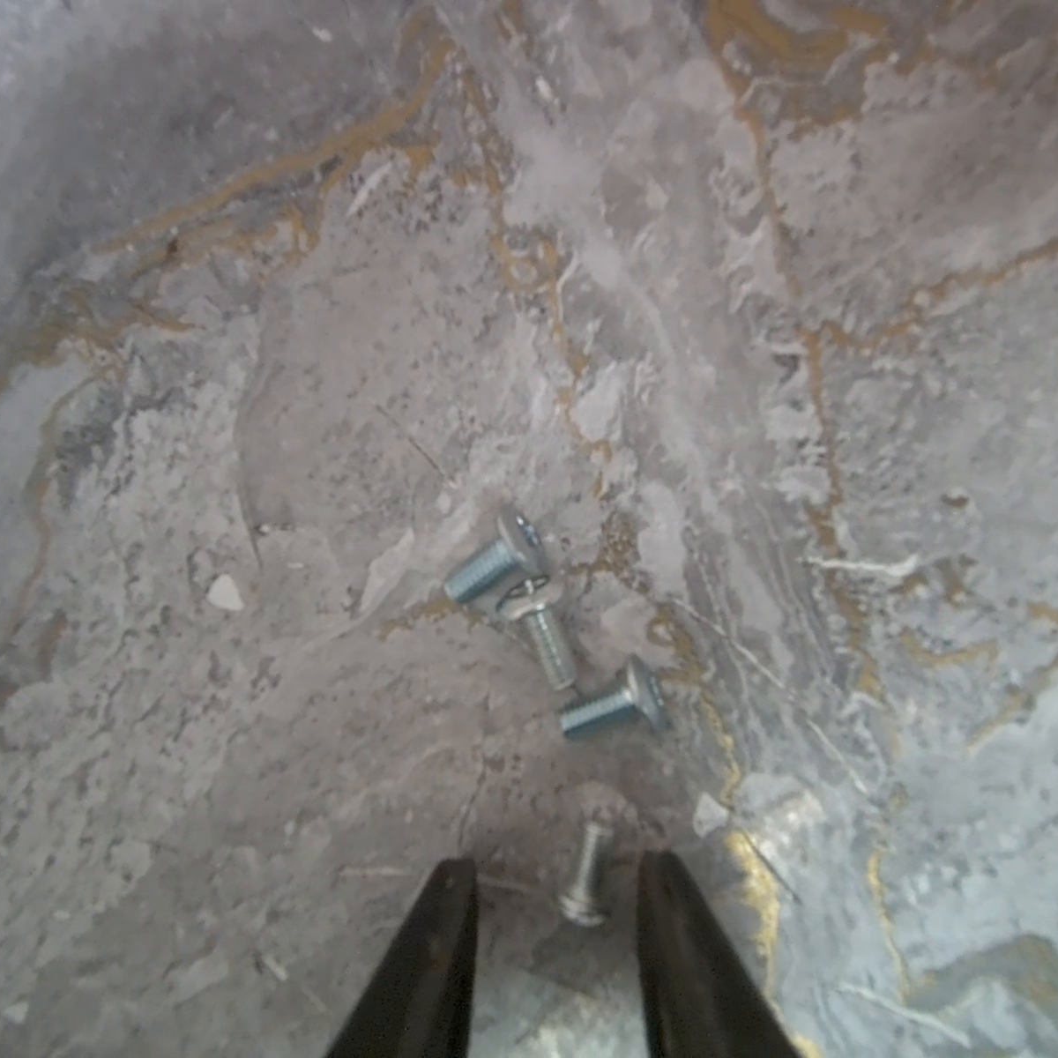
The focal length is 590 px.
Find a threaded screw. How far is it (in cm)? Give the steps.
Pixel: (581, 897)
Edge pixels: (580, 926), (589, 821)
Size in pixels = √((589 - 580)² + (926 - 821)²) = 105 px
Actual size ≈ 1.6 cm
Depth = focal length · actual size / size in pixels = 590 · 1.6 / 105 = 9.0 cm
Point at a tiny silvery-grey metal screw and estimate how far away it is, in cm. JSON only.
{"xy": [628, 699], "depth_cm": 8.9}
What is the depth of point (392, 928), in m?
0.094
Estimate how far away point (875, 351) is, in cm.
8.9
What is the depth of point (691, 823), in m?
0.092
